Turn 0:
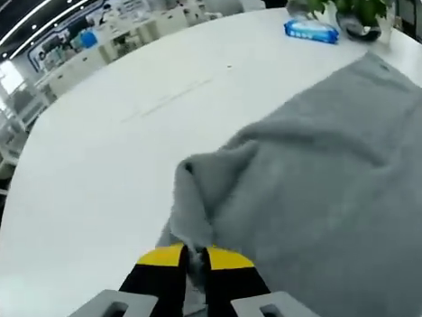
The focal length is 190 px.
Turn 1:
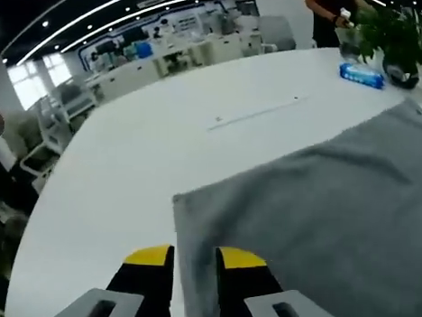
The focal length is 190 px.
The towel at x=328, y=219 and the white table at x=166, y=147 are 0.306 m apart.
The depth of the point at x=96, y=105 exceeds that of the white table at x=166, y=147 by 1.641 m.
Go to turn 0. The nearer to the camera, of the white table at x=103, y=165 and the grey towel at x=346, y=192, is the grey towel.
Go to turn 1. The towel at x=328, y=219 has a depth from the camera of 0.180 m.
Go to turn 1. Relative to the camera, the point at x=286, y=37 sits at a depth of 1.819 m.
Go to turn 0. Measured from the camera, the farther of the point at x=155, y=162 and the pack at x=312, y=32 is the pack at x=312, y=32.
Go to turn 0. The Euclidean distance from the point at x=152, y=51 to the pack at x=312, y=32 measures 0.553 m.
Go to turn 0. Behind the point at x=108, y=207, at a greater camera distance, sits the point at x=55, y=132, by 0.205 m.
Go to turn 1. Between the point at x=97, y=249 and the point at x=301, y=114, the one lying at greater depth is the point at x=301, y=114.
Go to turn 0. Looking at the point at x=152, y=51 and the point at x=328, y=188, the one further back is the point at x=152, y=51.
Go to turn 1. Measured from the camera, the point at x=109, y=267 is 0.185 m away.
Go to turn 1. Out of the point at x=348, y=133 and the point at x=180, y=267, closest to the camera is the point at x=180, y=267.
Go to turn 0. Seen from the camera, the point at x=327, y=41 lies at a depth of 0.395 m.
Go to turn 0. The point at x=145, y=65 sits 0.520 m from the camera.
